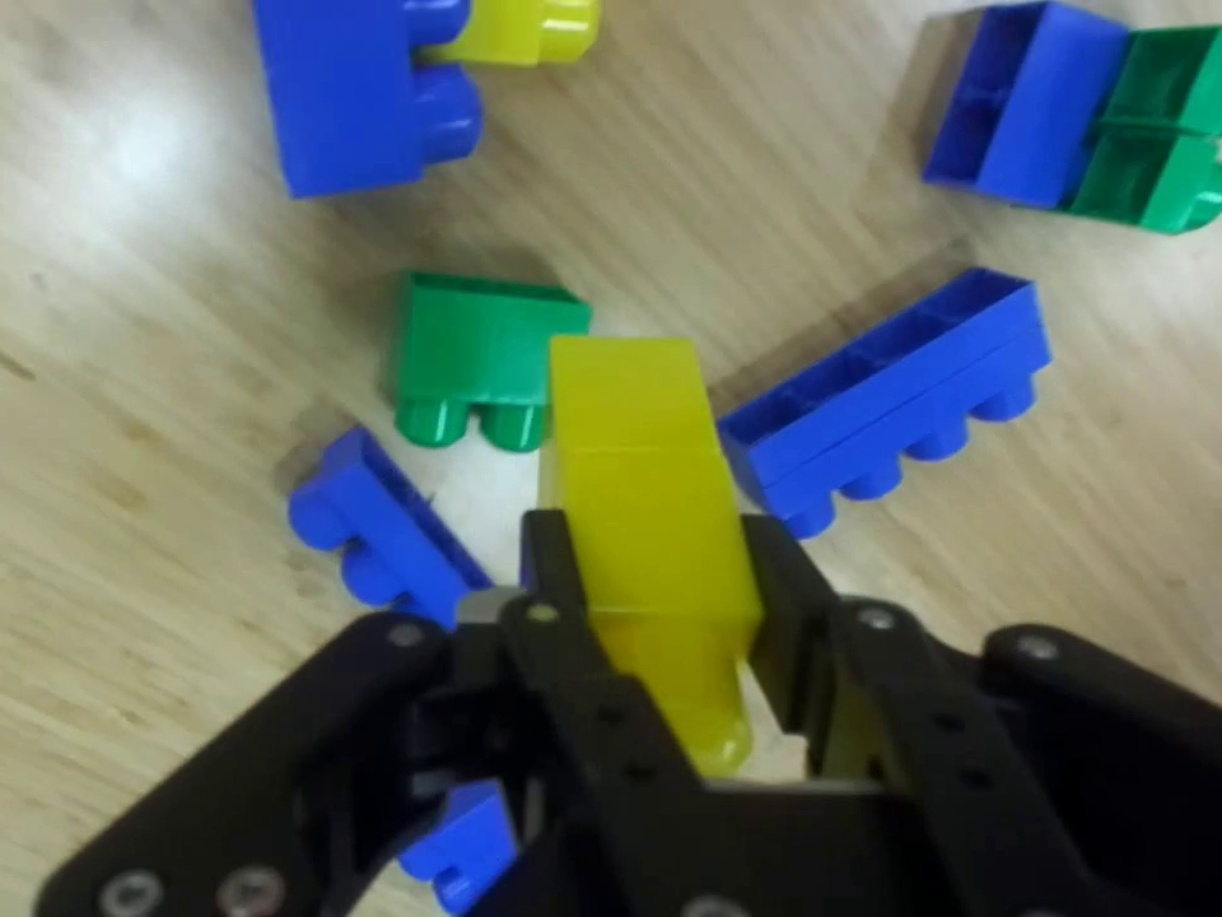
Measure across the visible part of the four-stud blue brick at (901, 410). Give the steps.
True size ≈ 5.7 cm
Opposite edges: (858, 339), (931, 460)
Apparent size = √((931 − 858)² + (460 − 339)²) = 141 px
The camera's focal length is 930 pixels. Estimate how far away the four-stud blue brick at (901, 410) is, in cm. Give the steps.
Depth = focal length × true size ÷ apparent size = 930 × 5.7 ÷ 141 = 37.6 cm
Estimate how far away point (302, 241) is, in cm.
32.0
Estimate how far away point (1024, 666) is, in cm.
11.6
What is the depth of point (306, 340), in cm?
33.4
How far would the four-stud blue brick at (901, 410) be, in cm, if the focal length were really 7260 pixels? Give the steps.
Depth = focal length × true size ÷ apparent size = 7260 × 5.7 ÷ 141 = 293.5 cm
